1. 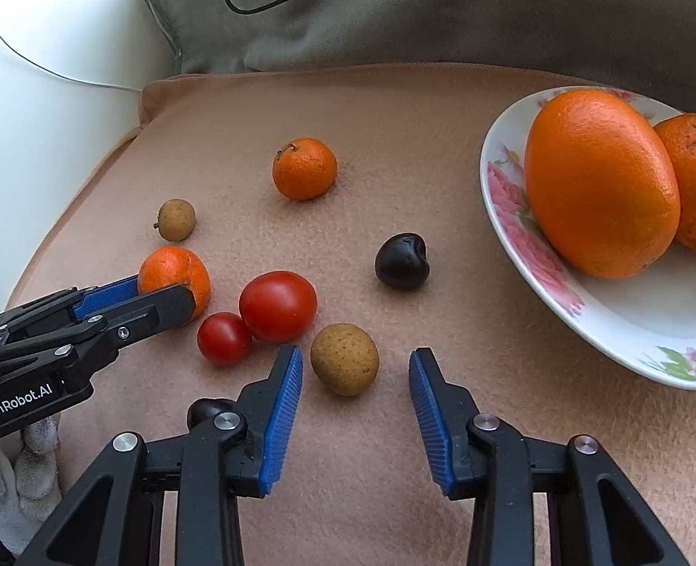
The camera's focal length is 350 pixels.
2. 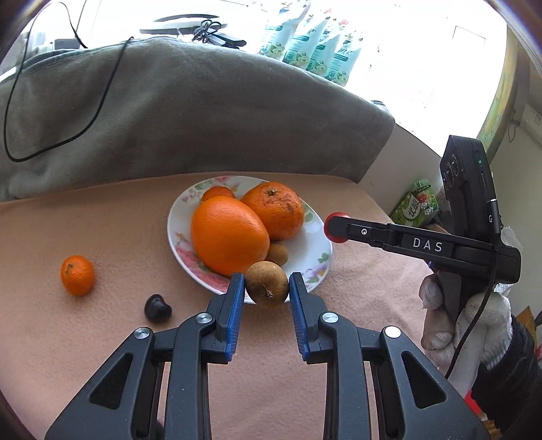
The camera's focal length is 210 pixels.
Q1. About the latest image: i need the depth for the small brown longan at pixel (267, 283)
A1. 11.5 centimeters.

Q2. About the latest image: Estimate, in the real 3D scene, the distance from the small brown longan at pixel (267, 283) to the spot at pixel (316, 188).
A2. 28.0 centimeters.

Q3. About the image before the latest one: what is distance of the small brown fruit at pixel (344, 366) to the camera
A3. 11.9 centimeters.

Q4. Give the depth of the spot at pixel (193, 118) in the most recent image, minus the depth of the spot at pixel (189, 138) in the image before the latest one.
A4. -9.1 centimeters.

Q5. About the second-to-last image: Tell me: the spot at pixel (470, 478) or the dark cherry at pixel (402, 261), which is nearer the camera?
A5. The spot at pixel (470, 478).

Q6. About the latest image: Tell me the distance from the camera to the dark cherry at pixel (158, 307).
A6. 14.0 centimeters.

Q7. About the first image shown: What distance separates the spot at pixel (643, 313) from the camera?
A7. 9.9 centimeters.

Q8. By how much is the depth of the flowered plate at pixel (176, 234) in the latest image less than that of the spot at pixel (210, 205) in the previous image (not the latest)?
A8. 4.0 centimeters.

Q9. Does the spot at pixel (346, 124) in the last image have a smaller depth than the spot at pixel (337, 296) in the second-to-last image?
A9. Nope.

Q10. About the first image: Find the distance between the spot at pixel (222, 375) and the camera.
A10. 14.8 centimeters.

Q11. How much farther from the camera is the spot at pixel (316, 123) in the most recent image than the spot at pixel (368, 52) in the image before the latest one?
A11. 6.3 centimeters.

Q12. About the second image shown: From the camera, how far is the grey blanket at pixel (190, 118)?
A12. 20.4 centimeters.

